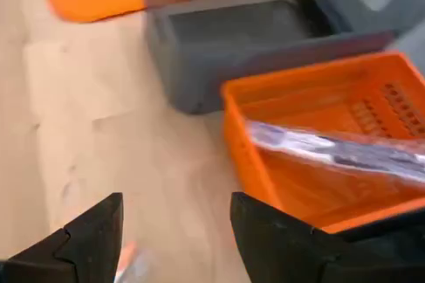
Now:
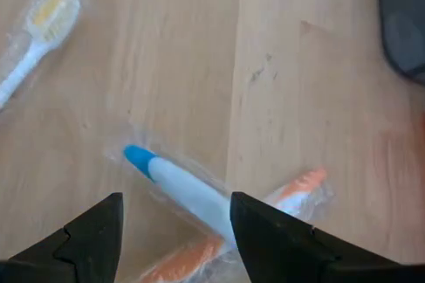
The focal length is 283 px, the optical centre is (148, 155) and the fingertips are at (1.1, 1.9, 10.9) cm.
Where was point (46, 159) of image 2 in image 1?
out of view
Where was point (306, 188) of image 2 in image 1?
[120, 269]
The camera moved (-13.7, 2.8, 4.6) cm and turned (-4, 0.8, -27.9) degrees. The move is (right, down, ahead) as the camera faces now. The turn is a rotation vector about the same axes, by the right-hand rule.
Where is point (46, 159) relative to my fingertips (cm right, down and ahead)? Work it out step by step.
In image 1: out of view, so can't triangulate
Depth by eye ≈ 12.7 cm
Right of the camera = (x − centre x) × depth / focal length = (46 − 148) × 12.7 / 283 = -4.6 cm
Down from the camera = (y − centre y) × depth / focal length = (159 − 155) × 12.7 / 283 = 0.2 cm
From the fingertips = (right, down, depth) − fingertips = (-4.6, 0.2, 12.7) − (1.1, 1.9, 10.9) = (-5.7, -1.7, 1.8) cm
Would closing now pinch that exact spot? no
